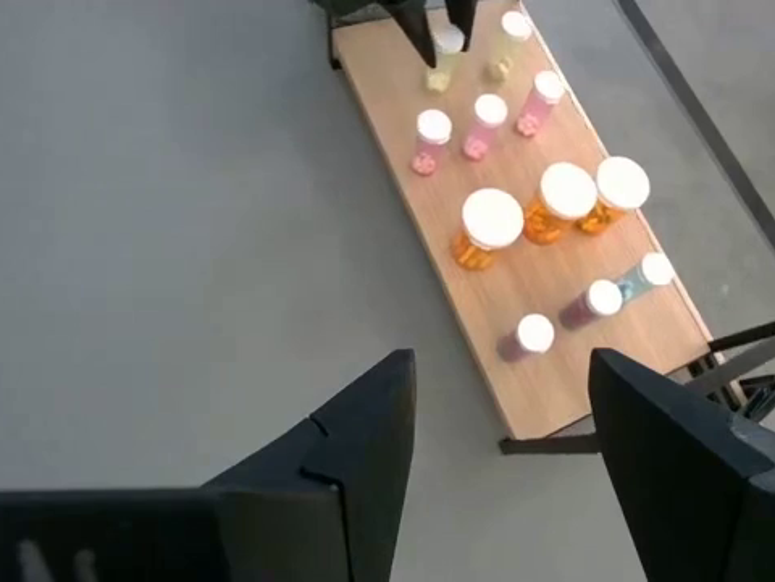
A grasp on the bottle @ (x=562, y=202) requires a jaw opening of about 4 cm.
